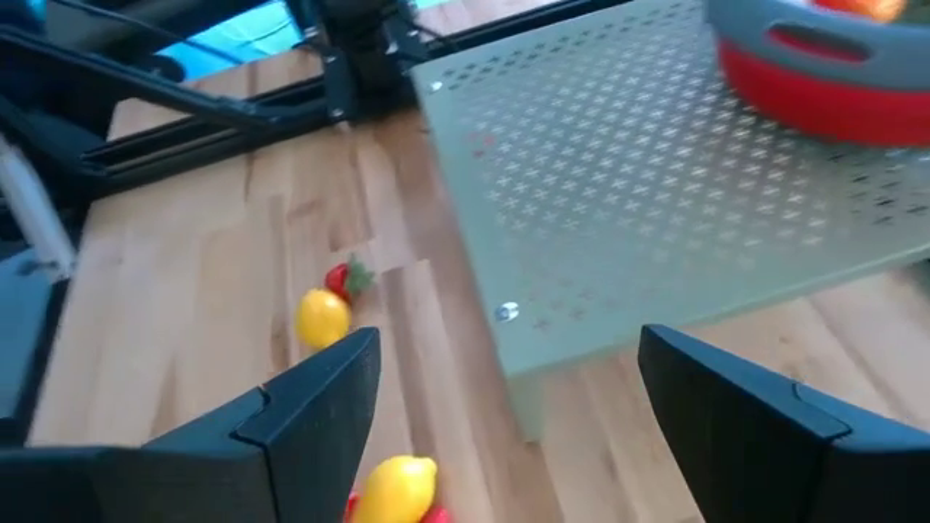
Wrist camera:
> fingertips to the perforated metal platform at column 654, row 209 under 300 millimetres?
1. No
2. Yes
2
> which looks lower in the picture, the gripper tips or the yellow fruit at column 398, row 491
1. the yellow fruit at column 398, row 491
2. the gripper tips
1
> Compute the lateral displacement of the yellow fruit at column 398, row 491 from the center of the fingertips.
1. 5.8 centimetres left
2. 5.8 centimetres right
1
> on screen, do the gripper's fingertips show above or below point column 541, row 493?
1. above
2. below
1
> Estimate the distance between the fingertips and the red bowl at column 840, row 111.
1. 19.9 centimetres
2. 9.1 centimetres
1
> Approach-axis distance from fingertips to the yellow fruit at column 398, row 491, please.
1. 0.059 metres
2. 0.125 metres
2
